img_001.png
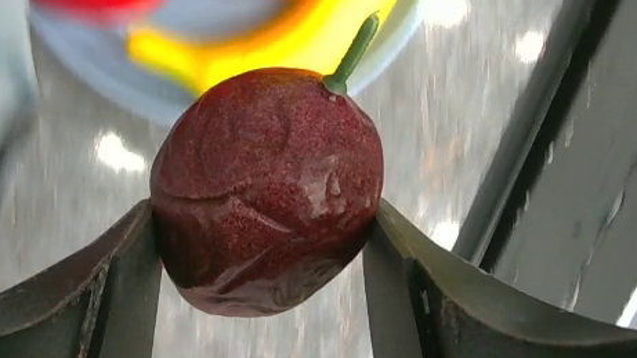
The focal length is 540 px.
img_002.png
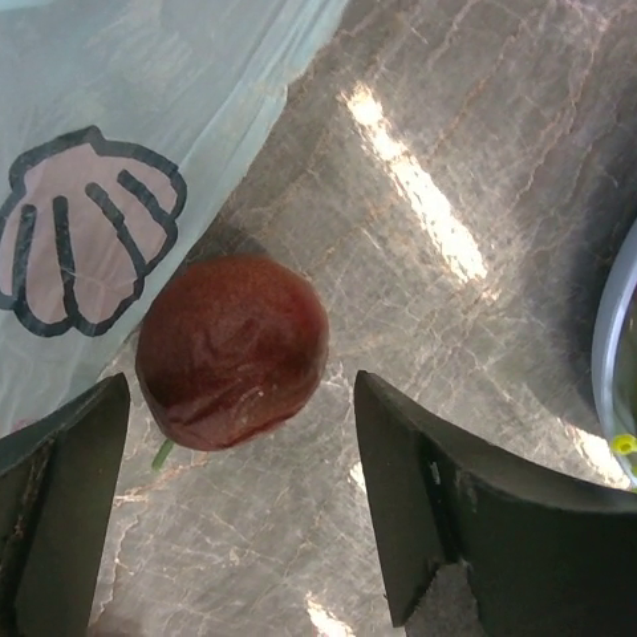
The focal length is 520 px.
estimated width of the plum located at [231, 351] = 5.7 cm
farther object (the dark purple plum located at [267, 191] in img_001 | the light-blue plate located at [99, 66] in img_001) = the light-blue plate
